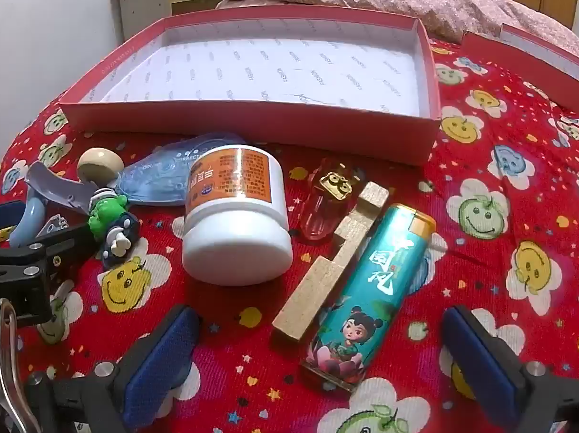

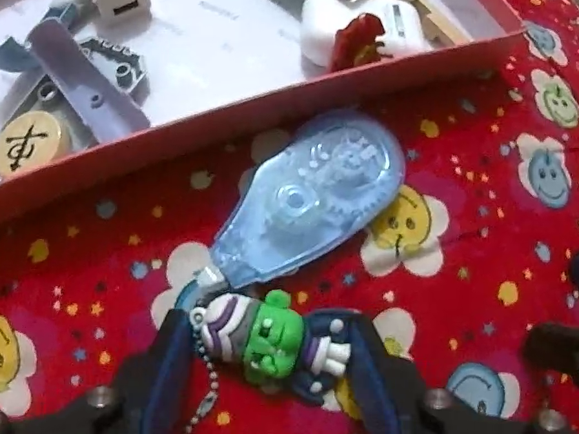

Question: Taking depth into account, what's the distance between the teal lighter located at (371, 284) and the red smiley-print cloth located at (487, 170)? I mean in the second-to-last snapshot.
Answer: around 0.11m

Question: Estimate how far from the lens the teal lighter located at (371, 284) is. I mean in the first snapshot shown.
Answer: around 0.11m

